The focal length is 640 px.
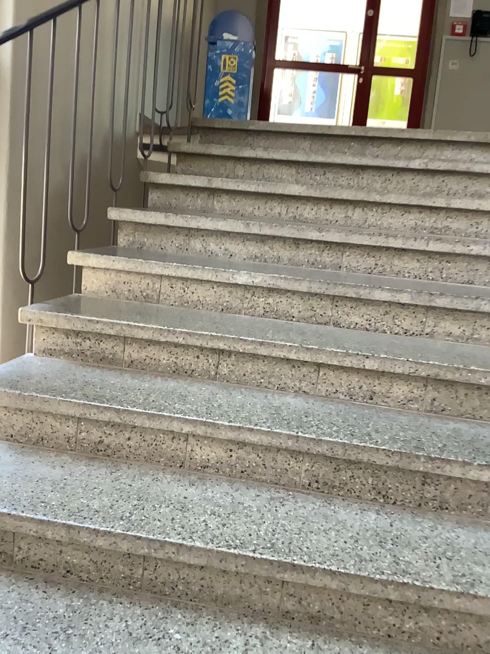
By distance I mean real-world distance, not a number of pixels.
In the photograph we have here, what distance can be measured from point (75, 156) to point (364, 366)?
1393 millimetres

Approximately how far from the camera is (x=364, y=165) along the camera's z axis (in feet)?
9.85

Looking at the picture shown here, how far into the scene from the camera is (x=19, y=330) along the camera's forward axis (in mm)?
2057

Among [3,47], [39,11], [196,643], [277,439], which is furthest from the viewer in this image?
[39,11]

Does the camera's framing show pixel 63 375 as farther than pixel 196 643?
Yes

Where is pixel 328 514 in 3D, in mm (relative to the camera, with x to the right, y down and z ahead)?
(199, 445, 1543)

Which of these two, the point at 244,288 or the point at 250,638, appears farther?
the point at 244,288

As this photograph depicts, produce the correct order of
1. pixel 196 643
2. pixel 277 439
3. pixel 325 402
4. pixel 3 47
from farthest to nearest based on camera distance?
pixel 3 47 > pixel 325 402 > pixel 277 439 > pixel 196 643

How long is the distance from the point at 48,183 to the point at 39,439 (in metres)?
0.95

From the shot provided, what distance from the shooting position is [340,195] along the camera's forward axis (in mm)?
2680

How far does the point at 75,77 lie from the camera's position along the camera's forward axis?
2.66m

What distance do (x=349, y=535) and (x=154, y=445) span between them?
0.56 m

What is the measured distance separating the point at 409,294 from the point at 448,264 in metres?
0.30

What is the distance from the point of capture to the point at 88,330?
2.00 meters

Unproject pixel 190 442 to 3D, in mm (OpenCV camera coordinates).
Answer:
(-144, 302, 1698)

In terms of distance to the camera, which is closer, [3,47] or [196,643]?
[196,643]

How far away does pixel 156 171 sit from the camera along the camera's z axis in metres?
2.93

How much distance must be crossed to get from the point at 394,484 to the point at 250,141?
6.77 feet

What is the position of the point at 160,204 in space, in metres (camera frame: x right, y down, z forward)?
(-0.37, -0.54, 2.79)

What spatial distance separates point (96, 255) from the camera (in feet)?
7.57

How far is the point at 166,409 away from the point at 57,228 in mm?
928

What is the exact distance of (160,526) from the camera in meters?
1.43

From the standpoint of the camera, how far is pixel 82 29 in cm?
274
